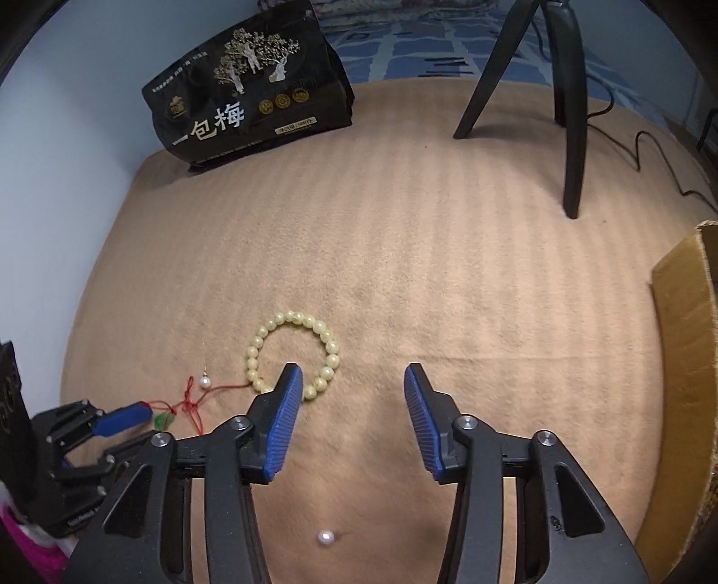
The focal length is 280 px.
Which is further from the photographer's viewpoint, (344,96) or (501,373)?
(344,96)

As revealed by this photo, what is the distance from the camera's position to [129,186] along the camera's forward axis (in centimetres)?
38.2

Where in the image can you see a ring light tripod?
(565,99)

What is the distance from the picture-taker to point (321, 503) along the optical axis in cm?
12.0

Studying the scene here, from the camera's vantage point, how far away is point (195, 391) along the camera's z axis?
0.559ft

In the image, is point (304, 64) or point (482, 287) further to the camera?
point (304, 64)

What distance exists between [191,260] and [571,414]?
12.27 inches

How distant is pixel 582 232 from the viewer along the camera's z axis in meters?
0.136

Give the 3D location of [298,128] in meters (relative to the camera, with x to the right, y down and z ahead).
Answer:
(-0.058, -0.178, 0.247)

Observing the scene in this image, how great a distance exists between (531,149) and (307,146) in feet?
0.705

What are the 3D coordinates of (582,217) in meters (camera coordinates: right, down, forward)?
(0.163, -0.058, 0.140)

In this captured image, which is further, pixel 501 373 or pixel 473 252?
pixel 473 252

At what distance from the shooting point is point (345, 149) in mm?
229

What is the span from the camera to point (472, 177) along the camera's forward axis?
178 mm

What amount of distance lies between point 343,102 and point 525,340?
257mm

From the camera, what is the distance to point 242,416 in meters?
0.078

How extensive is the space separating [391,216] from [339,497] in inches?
6.97

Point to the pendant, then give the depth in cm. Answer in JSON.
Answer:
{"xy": [163, 420], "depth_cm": 16.9}

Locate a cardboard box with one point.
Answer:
(686, 381)

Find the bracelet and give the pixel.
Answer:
[291, 356]

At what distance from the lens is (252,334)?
0.176m
